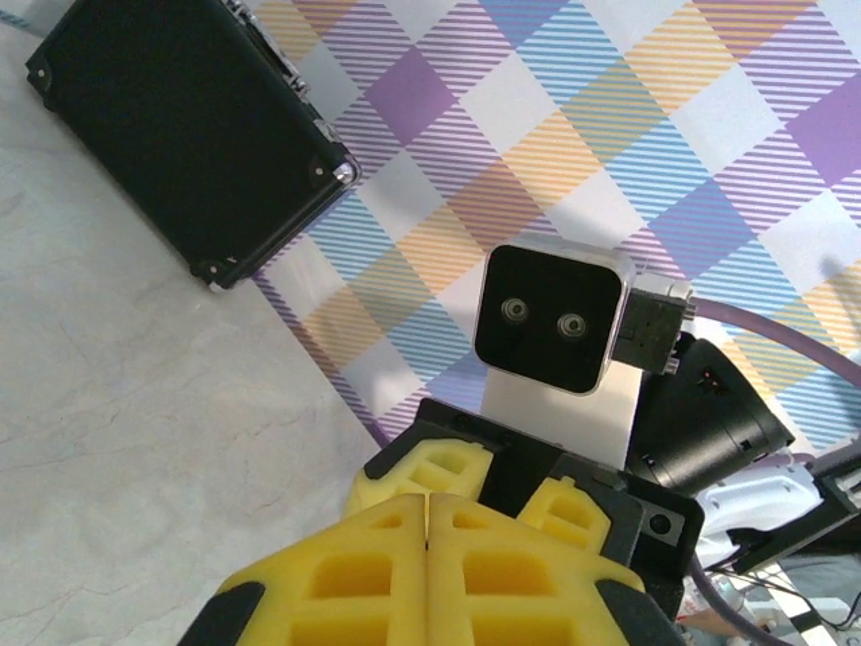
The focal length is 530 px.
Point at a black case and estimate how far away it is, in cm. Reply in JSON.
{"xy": [175, 90], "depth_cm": 51.3}
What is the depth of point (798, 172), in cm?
58.6
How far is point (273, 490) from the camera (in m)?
0.48
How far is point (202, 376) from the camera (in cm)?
49.6
